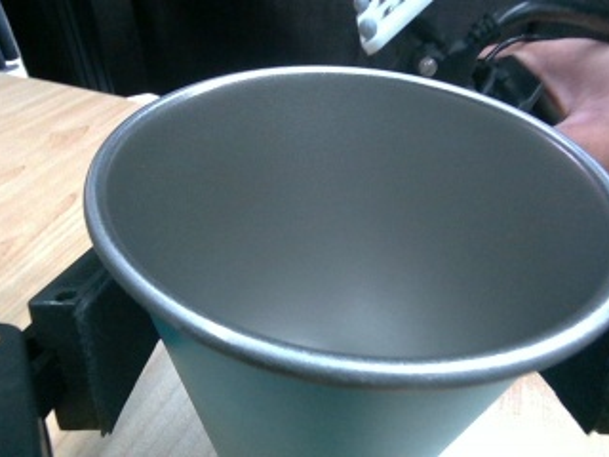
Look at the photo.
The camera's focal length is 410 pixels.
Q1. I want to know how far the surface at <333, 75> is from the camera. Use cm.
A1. 10.1

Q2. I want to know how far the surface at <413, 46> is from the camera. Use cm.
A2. 16.0

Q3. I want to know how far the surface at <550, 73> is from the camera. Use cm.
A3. 18.2

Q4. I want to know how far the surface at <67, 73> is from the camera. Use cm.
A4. 117.8

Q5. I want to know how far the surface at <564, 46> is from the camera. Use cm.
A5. 18.3

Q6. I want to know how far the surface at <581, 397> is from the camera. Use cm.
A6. 7.6

